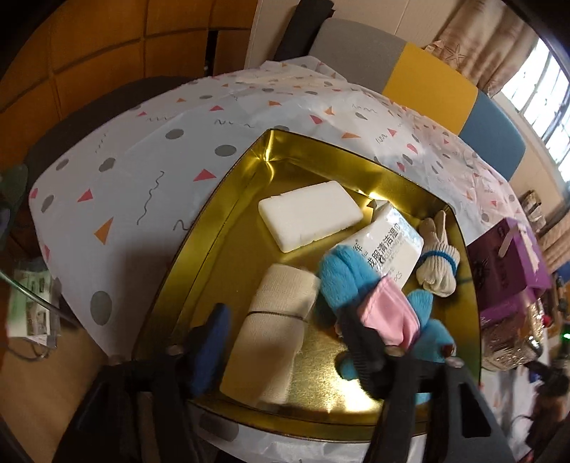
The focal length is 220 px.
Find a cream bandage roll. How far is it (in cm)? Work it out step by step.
Pixel: (274, 320)
Edges: (240, 327), (302, 345)
Apparent size = √((302 - 240)² + (345 - 327)²) = 65 px
Real size ≈ 4.3 cm
Distance = focal length × real size / apparent size = 220 × 4.3 / 65 = 14.6 cm
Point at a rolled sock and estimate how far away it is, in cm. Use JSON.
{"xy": [436, 266], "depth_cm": 19.1}
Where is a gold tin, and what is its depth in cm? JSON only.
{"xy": [228, 220], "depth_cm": 21.3}
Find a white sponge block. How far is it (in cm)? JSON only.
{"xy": [310, 219], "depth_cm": 20.7}
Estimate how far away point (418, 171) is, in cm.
38.5
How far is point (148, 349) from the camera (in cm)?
10.2
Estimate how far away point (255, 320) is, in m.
0.14
